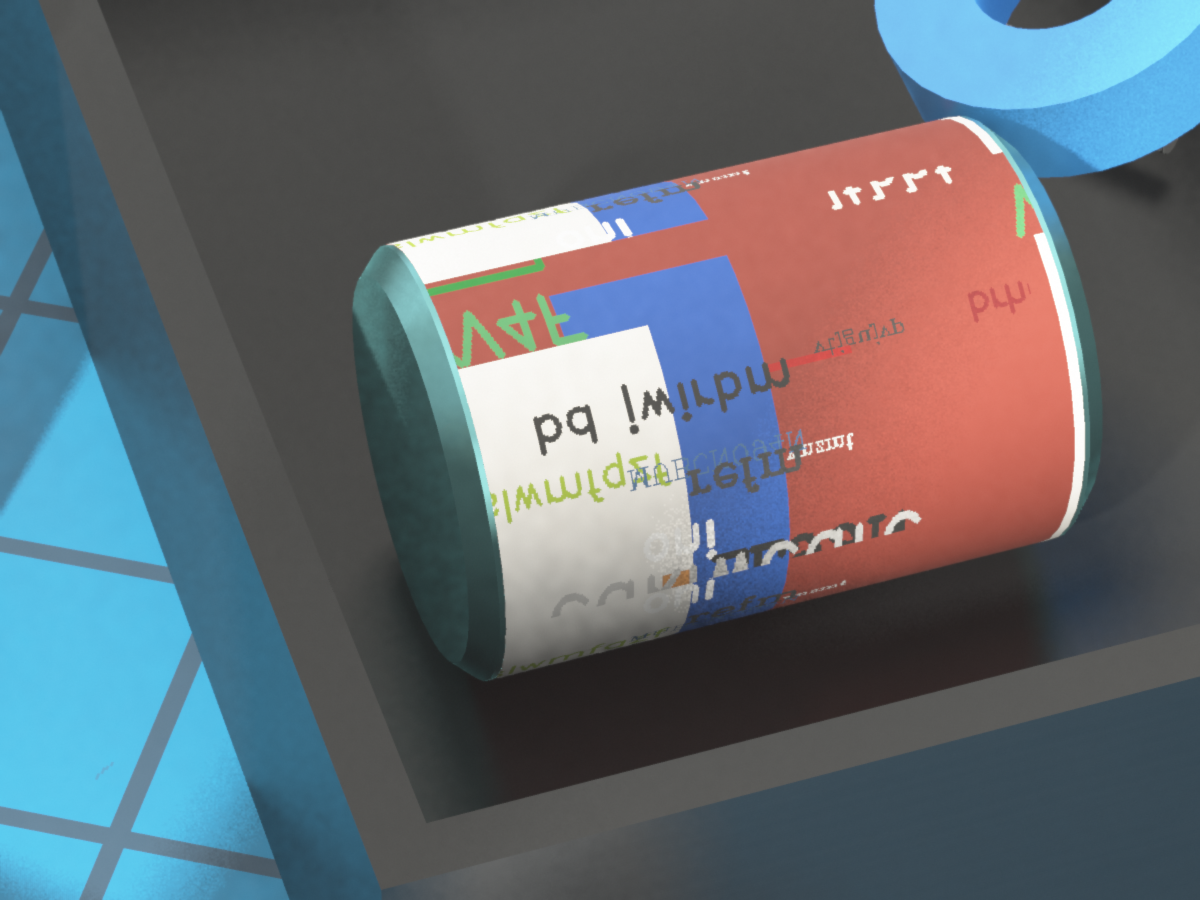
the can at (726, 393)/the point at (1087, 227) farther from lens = The point at (1087, 227)
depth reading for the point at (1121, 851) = 659 mm
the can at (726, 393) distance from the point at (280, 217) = 152 mm
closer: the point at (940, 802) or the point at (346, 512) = The point at (940, 802)
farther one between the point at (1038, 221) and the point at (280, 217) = The point at (280, 217)
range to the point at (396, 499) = 731 mm
